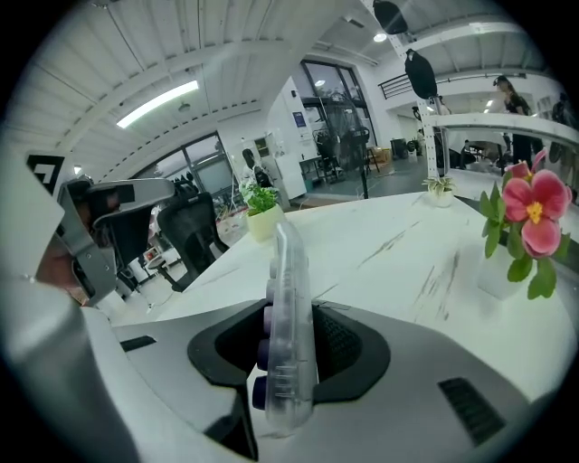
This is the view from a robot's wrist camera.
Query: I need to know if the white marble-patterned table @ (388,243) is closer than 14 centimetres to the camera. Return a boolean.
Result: false
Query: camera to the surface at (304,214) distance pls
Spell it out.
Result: forty-seven centimetres
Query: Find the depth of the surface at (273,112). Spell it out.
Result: two hundred seventy-nine centimetres
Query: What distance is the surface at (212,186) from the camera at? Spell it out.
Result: three hundred three centimetres
